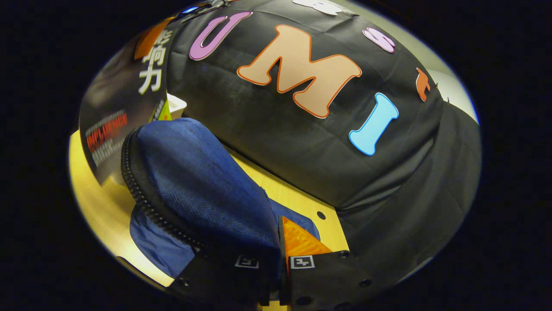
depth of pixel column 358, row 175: 21.1in.
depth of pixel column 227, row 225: 3.2in.
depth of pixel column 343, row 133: 18.2in.
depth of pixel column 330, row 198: 23.8in.
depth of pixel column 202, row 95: 16.6in.
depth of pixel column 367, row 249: 21.1in.
